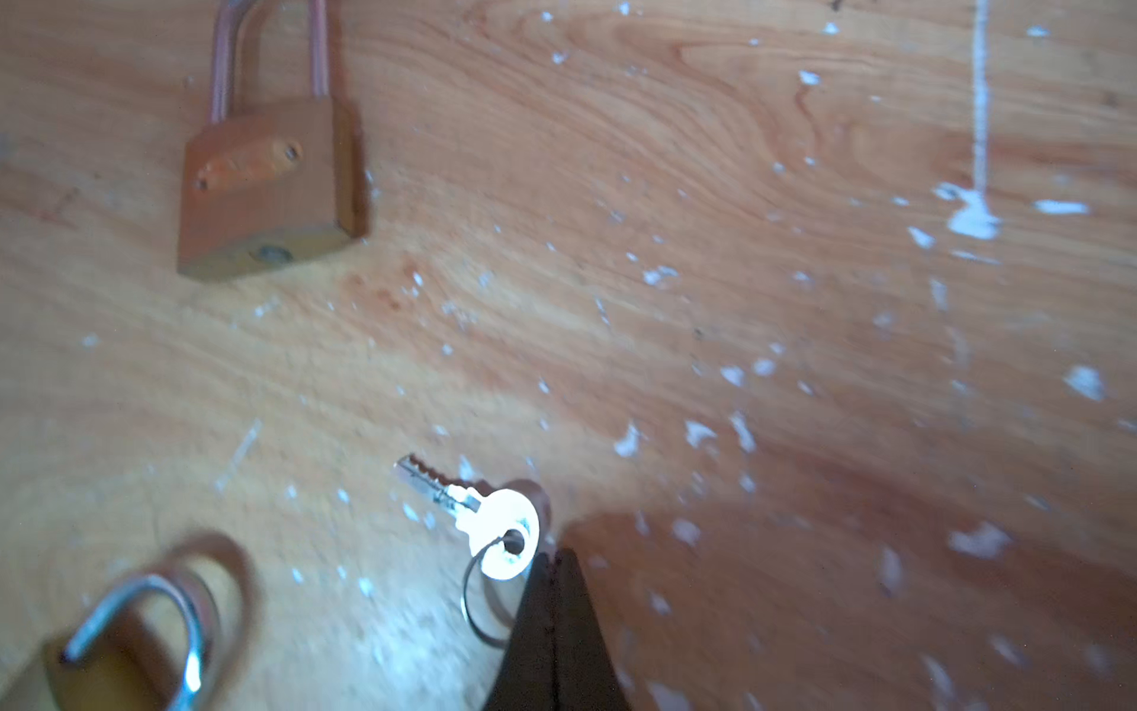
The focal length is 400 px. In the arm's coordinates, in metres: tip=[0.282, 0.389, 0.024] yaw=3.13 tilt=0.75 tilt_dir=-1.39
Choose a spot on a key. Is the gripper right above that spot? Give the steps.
Key: at (495, 514)
Spot straight below the gripper: (556, 561)
Offset right in the image ≈ -0.016 m
Offset up in the image ≈ 0.011 m
Image right, in the arm's axes = (cos(yaw), sin(yaw)) = (cos(3.13), sin(3.13)) = (-1.000, 0.012)
Image up, in the arm's axes = (-sin(yaw), cos(yaw)) = (-0.012, -1.000)
Move = offset right * image right + offset up * image up = -0.016 * (-1.000, 0.012) + 0.011 * (-0.012, -1.000) = (0.016, -0.011) m
Target = tip + move = (0.282, 0.389) + (0.016, -0.011) = (0.298, 0.378) m
Distance to move = sqrt(0.016^2 + (-0.011)^2) = 0.019 m
Lined up (within 0.02 m)? 0.019 < 0.02, so yes
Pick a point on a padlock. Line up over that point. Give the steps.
Padlock: at (266, 179)
Spot straight below the gripper: (556, 561)
Offset right in the image ≈ -0.086 m
Offset up in the image ≈ 0.102 m
Image right, in the arm's axes = (cos(yaw), sin(yaw)) = (cos(3.13), sin(3.13)) = (-1.000, 0.012)
Image up, in the arm's axes = (-sin(yaw), cos(yaw)) = (-0.012, -1.000)
Move = offset right * image right + offset up * image up = -0.086 * (-1.000, 0.012) + 0.102 * (-0.012, -1.000) = (0.085, -0.103) m
Target = tip + move = (0.282, 0.389) + (0.085, -0.103) = (0.367, 0.286) m
Distance to move = sqrt(0.085^2 + (-0.103)^2) = 0.134 m
Already lined up (within 0.02 m)? 0.134 >= 0.02, so no
